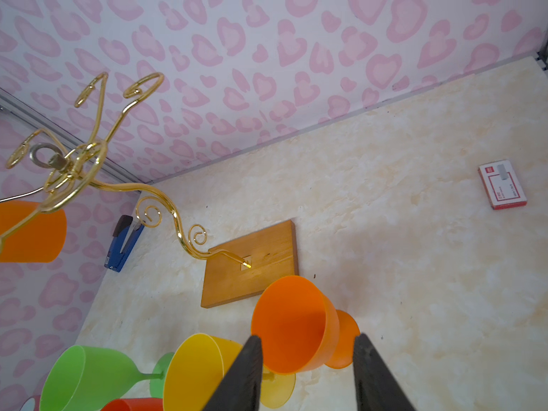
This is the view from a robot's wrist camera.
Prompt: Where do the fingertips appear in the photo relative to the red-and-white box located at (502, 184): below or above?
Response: Below

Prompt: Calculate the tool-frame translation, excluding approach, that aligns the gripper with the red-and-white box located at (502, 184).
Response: Right by 29 cm and down by 3 cm

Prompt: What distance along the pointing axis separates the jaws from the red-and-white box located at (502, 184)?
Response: 27 cm

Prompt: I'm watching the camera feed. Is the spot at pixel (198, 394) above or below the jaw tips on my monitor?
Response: Below

